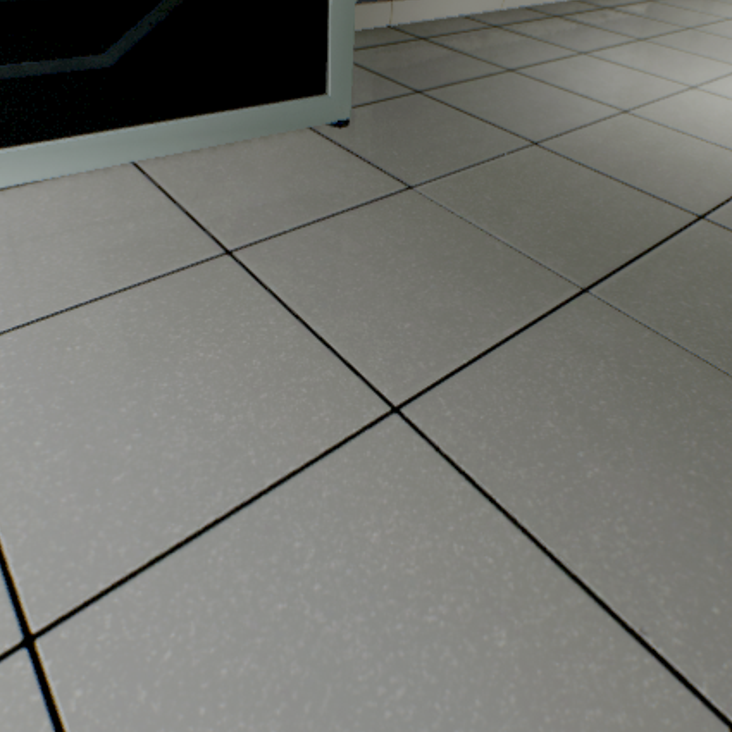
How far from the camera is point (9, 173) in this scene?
1.17 m

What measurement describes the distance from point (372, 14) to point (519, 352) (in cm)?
211

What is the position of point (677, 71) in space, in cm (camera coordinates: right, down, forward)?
(130, -123, 218)

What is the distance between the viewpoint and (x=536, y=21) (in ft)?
8.76

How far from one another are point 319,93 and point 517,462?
1194 mm

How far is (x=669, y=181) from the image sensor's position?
1430 millimetres

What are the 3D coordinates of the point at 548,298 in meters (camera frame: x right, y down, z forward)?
(0.35, -0.13, 1.04)

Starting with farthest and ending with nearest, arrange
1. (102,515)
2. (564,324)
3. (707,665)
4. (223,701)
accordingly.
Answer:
(564,324) → (102,515) → (707,665) → (223,701)

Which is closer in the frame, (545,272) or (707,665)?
(707,665)

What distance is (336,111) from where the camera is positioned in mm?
1529

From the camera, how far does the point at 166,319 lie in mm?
937

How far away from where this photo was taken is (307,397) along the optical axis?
0.84m

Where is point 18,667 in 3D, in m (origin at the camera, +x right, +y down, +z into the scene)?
(-0.34, 0.29, 0.58)

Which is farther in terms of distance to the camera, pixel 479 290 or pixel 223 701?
pixel 479 290

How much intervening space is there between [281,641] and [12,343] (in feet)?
2.08

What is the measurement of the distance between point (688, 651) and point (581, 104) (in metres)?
1.75

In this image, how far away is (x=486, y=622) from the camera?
631 millimetres

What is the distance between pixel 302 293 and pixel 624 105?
5.00 feet

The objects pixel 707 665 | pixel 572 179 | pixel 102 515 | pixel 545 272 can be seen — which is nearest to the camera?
pixel 707 665

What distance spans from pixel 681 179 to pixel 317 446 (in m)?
1.29

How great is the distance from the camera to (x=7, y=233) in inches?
42.8

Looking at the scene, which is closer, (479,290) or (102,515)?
(102,515)

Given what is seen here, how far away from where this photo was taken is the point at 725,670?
2.01ft
